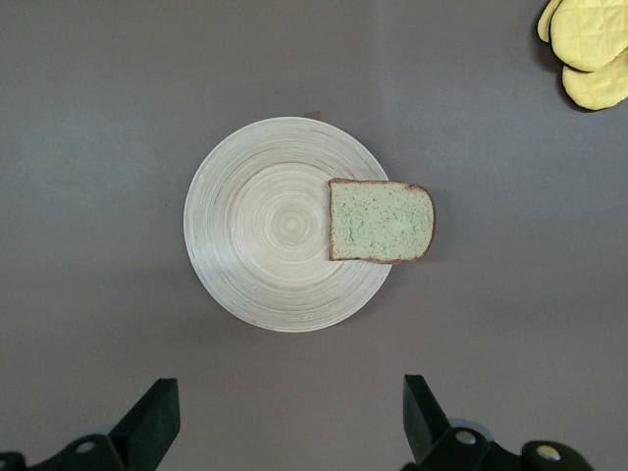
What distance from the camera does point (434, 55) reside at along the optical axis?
20.87 inches

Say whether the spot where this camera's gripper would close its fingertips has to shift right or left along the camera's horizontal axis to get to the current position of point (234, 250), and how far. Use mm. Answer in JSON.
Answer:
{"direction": "left", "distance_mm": 112}

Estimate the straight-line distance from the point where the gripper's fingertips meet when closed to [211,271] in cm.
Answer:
41.1

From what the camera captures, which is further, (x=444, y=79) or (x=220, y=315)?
(x=220, y=315)

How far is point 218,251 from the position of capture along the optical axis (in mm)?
554

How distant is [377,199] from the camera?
0.506 m

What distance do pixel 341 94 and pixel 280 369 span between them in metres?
0.425

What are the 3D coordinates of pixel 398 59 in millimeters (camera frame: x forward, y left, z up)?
(533, -115, 254)

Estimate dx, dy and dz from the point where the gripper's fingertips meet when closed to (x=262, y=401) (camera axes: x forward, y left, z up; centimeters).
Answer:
(43.6, 7.6, -19.4)

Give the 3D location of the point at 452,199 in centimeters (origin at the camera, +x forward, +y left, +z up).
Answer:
(55.4, -19.8, 5.8)

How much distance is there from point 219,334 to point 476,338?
0.395 m

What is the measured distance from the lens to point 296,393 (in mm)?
597

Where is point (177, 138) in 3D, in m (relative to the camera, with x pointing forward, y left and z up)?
(0.560, 0.207, 0.149)

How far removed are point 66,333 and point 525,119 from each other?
76.6cm

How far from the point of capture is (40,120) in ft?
1.839

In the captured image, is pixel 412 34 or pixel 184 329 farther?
pixel 184 329

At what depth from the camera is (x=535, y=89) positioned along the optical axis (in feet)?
1.738

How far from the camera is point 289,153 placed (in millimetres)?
537

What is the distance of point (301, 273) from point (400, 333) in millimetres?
177

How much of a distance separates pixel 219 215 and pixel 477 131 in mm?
389

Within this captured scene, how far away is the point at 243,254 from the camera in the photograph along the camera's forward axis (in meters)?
0.563

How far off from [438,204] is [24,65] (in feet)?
2.095

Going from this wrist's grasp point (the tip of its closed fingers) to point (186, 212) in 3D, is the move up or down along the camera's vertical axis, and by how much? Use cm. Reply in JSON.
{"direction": "up", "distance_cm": 10.1}

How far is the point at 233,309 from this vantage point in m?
0.552
